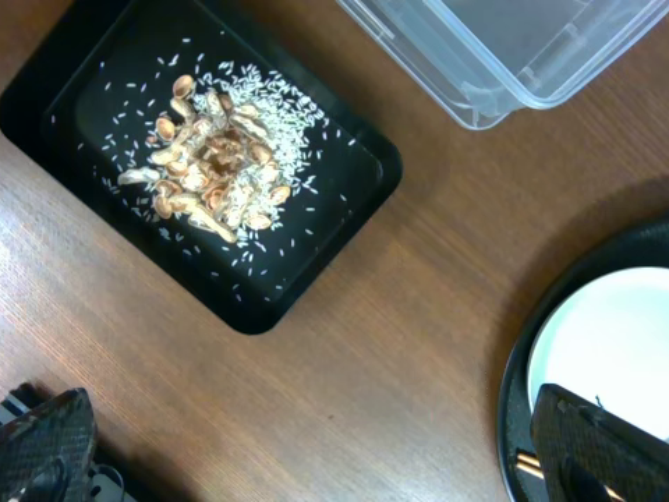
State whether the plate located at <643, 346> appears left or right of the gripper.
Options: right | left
right
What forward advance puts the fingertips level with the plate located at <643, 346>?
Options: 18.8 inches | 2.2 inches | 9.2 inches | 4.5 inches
9.2 inches
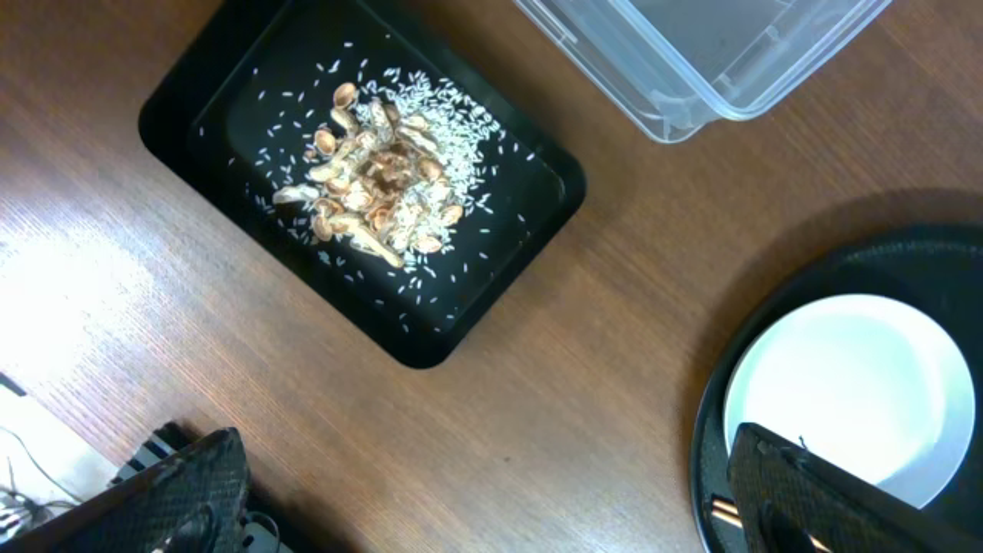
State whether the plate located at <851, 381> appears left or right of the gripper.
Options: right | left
right
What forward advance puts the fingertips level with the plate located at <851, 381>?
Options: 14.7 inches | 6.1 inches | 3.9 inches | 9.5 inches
9.5 inches
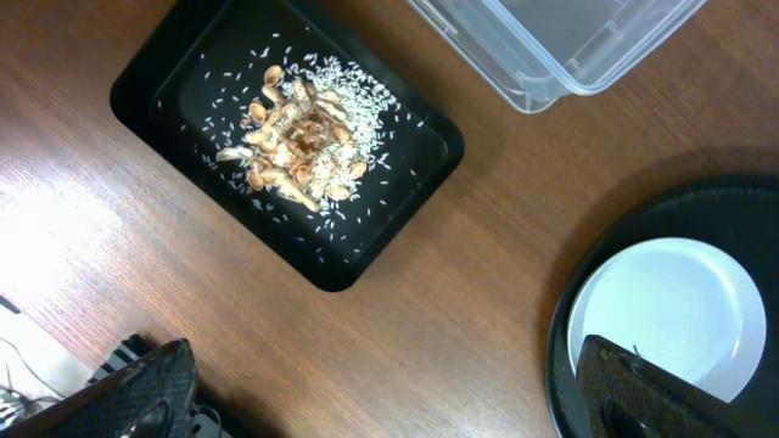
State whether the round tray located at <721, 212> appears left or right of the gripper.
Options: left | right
right
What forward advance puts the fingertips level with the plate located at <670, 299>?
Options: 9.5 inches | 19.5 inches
9.5 inches
